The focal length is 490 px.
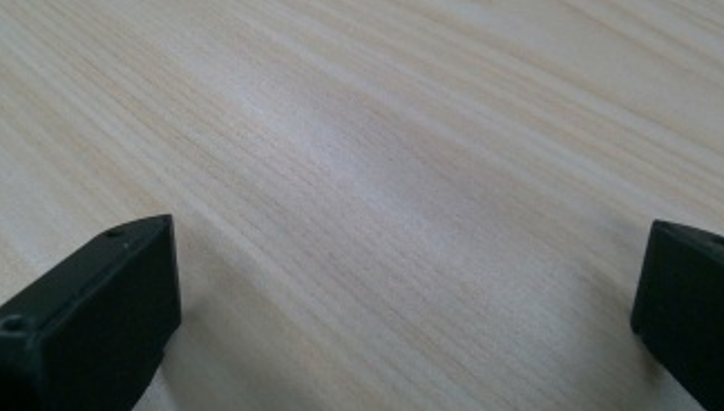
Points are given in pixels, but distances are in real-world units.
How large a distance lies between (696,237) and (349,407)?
67 millimetres

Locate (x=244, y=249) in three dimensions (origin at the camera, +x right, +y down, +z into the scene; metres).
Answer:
(-0.026, 0.010, 0.109)

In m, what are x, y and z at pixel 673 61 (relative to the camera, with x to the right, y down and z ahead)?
(0.085, -0.039, 0.132)

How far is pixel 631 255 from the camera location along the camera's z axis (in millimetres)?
109

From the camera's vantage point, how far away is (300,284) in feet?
0.347

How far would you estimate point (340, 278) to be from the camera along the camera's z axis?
4.19 inches

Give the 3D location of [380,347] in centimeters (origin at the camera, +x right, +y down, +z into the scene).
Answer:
(0.4, 2.9, 10.0)

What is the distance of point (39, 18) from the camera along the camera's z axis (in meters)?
0.137

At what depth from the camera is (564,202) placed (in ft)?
0.374

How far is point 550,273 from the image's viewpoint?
10.7 centimetres

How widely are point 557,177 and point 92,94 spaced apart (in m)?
0.120

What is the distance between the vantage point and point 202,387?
0.097m

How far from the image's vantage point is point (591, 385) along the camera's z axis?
0.097 meters

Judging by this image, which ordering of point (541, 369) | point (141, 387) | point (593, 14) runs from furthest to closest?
point (593, 14)
point (541, 369)
point (141, 387)

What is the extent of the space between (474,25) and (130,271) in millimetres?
112

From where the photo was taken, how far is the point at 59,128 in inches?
4.78

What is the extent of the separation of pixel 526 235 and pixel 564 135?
3.0 centimetres

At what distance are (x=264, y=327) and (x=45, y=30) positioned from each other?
108mm

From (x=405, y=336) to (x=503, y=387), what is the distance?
22 millimetres

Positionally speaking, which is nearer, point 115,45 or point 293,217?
point 293,217

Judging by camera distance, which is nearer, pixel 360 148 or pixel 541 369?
pixel 541 369

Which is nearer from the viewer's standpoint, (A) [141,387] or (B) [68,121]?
(A) [141,387]

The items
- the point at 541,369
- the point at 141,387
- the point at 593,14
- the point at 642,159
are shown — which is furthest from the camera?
the point at 593,14
